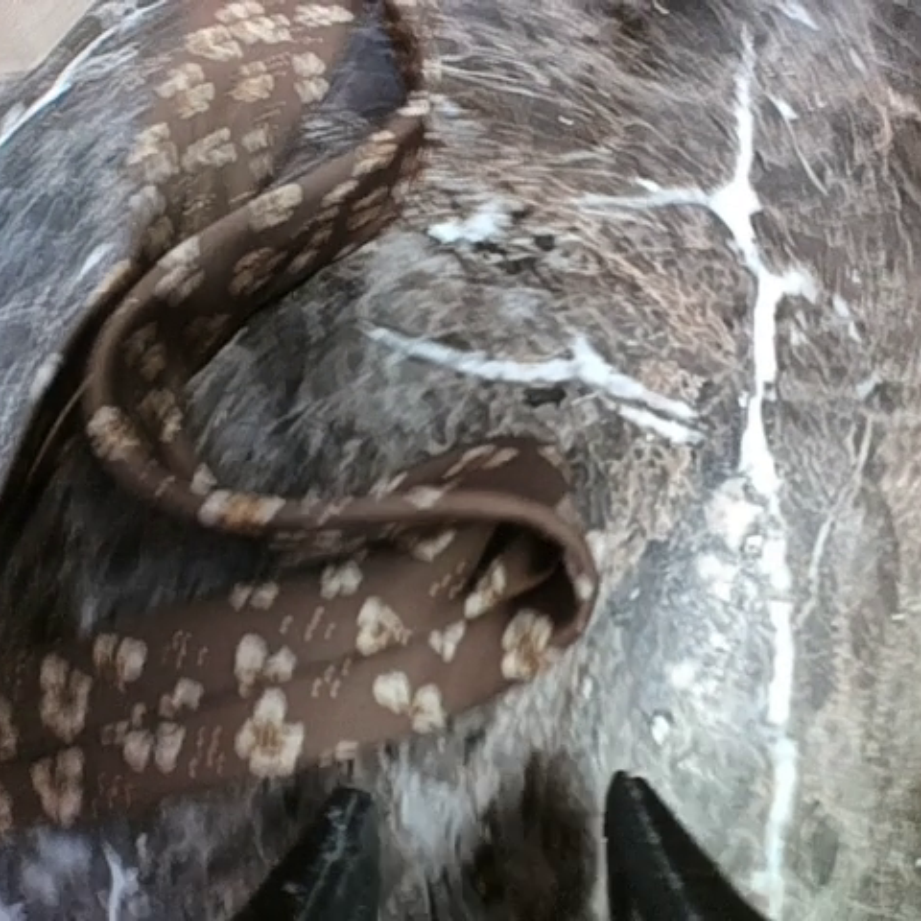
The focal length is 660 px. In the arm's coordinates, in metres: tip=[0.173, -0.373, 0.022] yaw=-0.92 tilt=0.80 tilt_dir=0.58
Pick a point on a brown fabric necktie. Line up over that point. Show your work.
Brown fabric necktie: at (444, 584)
Where the gripper would land: (487, 802)
Gap right in the picture ≈ -0.008 m
Gap up in the picture ≈ 0.037 m
Picture right, in the arm's axes = (cos(yaw), sin(yaw)) = (cos(-0.92), sin(-0.92)) = (0.606, -0.796)
Picture up, in the arm's axes = (-sin(yaw), cos(yaw)) = (0.796, 0.606)
Move = gap right × picture right + gap up × picture up = -0.008 × (0.606, -0.796) + 0.037 × (0.796, 0.606) = (0.025, 0.029) m
Target = tip + move = (0.173, -0.373) + (0.025, 0.029) = (0.198, -0.344) m
Length of the move = √(0.025² + 0.029²) = 0.038 m
Lined up before moving (within 0.02 m)? 0.038 ≥ 0.02, so no
